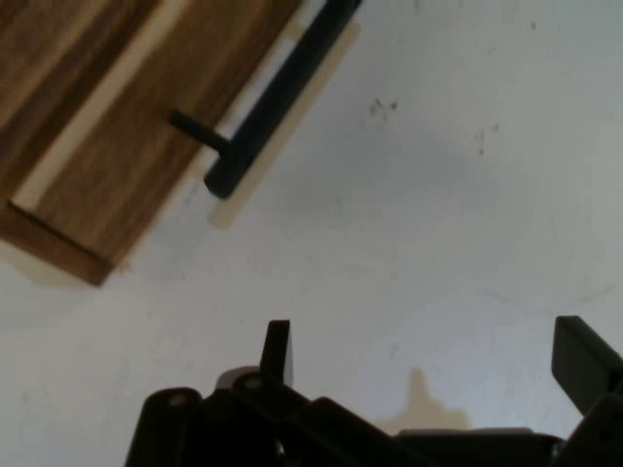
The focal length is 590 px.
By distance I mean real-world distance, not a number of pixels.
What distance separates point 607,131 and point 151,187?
30.1 cm

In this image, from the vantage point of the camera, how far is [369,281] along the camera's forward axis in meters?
0.378

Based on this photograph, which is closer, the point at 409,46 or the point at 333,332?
the point at 333,332

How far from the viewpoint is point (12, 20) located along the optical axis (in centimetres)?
29.1

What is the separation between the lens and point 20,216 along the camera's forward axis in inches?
11.71

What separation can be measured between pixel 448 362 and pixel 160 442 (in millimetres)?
274

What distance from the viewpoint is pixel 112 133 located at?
1.037ft

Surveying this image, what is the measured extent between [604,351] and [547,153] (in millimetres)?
275

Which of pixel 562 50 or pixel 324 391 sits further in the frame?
pixel 562 50

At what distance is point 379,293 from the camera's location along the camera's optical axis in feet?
1.229

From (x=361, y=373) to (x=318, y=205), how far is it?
11.4 cm

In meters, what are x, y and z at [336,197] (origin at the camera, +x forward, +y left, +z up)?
(0.399, -0.016, 0.024)

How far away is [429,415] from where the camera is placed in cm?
34.8

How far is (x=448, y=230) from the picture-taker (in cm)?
38.3

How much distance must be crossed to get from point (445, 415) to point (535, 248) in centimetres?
11.9

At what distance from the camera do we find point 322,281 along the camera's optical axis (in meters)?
0.381

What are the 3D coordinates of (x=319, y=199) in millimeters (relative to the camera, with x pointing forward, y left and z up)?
(400, -5, 22)

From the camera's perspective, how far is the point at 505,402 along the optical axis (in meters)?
0.346

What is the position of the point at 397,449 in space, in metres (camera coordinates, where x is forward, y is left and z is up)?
(0.099, -0.014, -0.036)
